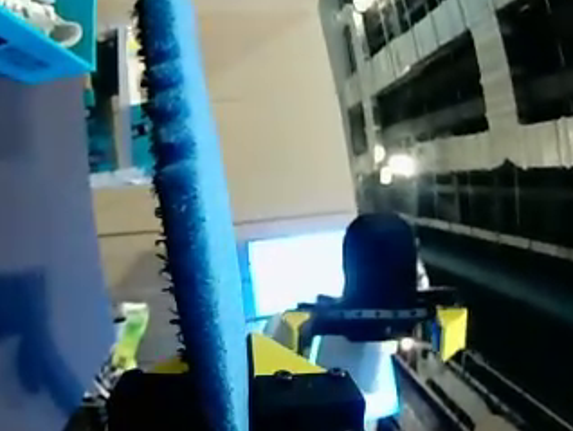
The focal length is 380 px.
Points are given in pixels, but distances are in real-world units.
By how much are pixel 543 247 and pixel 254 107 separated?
384.1cm

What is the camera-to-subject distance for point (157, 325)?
6.823 ft

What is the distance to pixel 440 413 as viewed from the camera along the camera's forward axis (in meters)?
5.75

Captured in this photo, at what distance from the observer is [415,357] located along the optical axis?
6552 mm

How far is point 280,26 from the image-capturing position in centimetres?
249.3

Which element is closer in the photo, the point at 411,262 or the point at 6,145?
the point at 411,262

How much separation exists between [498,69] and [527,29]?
2.142 ft

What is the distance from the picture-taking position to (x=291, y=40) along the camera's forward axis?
2.50 metres

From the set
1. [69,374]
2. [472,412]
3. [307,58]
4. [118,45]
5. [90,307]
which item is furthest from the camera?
[472,412]

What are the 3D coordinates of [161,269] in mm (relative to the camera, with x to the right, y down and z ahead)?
(-735, 329, 2165)

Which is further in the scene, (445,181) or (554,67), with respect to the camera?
(445,181)

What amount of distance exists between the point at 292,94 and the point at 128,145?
4.223ft

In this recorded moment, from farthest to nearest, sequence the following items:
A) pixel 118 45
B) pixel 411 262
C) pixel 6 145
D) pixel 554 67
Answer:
pixel 554 67 → pixel 118 45 → pixel 6 145 → pixel 411 262

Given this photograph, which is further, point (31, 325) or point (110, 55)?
point (110, 55)

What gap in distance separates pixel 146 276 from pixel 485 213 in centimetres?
451.6

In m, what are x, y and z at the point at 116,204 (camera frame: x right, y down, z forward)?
(-1.061, -0.058, 2.222)

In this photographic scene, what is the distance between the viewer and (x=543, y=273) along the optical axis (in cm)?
391.9

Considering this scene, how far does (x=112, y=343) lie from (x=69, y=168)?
1.602 ft

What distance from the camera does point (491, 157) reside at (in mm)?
4392

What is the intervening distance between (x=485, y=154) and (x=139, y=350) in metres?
4.51

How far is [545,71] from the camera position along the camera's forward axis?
3.36 m

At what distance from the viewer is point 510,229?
14.492 ft

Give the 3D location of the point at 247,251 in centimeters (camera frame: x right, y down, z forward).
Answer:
(-21.2, 20.0, 209.7)
